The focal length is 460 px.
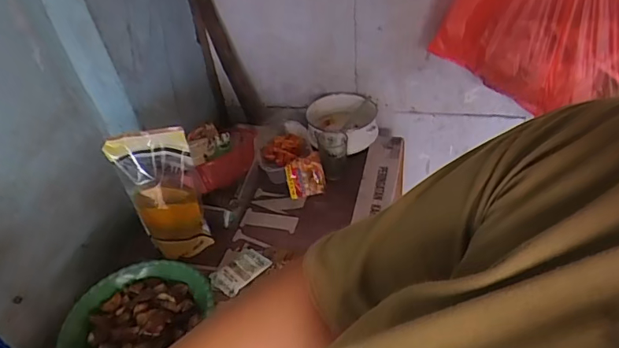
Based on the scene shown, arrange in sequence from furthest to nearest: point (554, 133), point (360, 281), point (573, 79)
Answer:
point (573, 79) > point (360, 281) > point (554, 133)

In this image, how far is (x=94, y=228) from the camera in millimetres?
904

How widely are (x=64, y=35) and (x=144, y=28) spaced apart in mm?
160

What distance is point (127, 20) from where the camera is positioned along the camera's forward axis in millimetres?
892

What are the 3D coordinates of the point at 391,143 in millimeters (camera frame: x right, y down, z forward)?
(193, -71, 1077)

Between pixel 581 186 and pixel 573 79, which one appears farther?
pixel 573 79

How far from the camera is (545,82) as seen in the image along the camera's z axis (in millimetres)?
856

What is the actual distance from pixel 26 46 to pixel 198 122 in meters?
0.39

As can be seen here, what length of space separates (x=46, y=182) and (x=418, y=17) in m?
0.73

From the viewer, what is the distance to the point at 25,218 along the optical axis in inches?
30.02

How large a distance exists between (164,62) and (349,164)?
45.6 centimetres

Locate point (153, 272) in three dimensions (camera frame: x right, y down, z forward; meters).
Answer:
(-0.256, 0.163, 0.767)

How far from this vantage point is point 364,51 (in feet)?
3.29

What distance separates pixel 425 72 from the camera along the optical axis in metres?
1.02

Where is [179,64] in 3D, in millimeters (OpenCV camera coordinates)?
(-295, -250, 1070)

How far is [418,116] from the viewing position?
3.641 feet

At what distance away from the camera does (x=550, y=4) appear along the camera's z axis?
2.641ft

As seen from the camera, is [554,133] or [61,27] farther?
[61,27]

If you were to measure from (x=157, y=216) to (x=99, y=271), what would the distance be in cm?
20.7

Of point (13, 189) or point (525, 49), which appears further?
point (525, 49)

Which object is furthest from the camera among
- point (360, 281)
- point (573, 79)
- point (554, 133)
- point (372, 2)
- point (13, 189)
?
point (372, 2)

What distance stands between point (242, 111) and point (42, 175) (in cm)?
54.9

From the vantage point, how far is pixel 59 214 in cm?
82.8
